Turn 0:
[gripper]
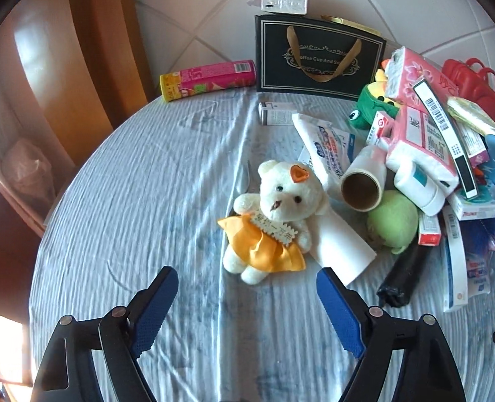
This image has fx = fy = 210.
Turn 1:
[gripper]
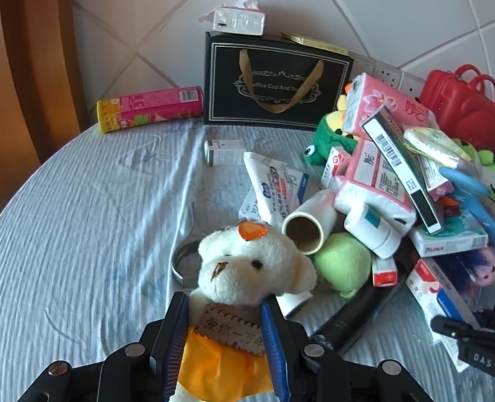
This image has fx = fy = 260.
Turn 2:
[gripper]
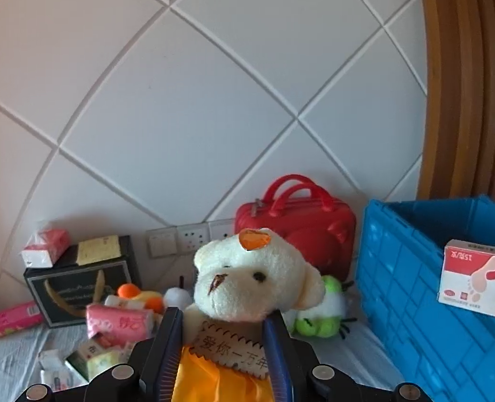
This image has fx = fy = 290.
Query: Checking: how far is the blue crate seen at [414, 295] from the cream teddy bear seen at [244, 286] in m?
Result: Approximately 0.417 meters
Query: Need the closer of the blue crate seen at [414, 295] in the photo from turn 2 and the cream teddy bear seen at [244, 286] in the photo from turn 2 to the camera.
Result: The cream teddy bear
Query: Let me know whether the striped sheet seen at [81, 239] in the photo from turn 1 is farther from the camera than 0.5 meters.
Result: No
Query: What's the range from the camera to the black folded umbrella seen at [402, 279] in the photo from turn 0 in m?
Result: Approximately 0.147 meters
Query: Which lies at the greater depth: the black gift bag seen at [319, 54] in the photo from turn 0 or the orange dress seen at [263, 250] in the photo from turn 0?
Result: The black gift bag
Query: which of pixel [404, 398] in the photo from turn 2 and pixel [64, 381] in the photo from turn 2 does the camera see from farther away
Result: Pixel [64, 381] in the photo from turn 2
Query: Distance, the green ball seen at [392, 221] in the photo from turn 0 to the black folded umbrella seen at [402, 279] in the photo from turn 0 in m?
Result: Approximately 0.058 meters
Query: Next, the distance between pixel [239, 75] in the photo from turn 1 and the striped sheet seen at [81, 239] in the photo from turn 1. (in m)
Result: Approximately 0.374 meters
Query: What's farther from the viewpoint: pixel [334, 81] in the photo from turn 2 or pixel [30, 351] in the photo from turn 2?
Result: Pixel [334, 81] in the photo from turn 2
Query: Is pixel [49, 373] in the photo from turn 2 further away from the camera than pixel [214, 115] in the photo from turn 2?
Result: No
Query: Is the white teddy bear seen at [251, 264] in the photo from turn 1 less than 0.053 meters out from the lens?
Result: No
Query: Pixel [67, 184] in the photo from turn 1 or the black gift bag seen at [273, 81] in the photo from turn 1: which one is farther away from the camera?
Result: The black gift bag seen at [273, 81] in the photo from turn 1
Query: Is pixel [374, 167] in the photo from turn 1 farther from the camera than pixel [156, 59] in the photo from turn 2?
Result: No
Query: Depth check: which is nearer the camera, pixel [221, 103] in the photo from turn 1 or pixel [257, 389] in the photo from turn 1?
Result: Pixel [257, 389] in the photo from turn 1
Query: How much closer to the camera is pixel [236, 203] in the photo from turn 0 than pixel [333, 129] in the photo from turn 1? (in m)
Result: 0.225 meters
